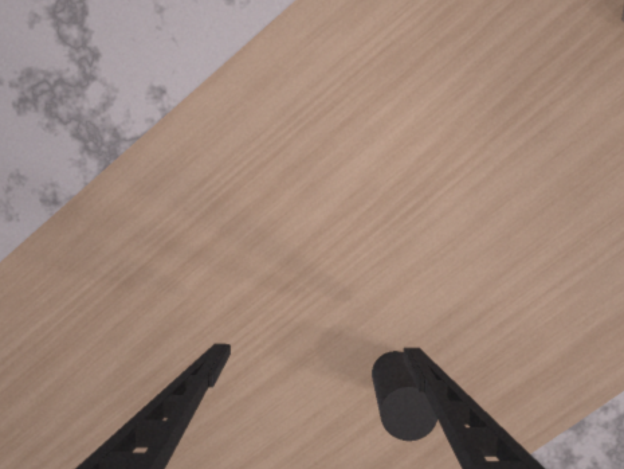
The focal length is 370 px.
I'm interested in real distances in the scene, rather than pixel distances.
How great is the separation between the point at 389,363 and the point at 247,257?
0.075m

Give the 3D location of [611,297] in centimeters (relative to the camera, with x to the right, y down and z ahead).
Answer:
(12.8, 2.7, 16.0)

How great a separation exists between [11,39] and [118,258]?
4.09 inches

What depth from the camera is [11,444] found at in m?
0.184

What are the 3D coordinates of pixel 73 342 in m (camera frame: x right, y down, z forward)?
(-0.110, 0.049, 0.175)

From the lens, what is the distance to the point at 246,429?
0.581ft

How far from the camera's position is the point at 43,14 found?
0.509ft

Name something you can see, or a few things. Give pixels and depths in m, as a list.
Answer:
- cap (400, 399): 0.140 m

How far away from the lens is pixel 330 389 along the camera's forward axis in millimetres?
172

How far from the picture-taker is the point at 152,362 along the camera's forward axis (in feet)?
0.573

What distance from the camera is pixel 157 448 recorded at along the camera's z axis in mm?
84

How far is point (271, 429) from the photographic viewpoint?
17.6cm

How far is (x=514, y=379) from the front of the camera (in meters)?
0.167

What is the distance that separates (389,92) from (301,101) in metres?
0.037
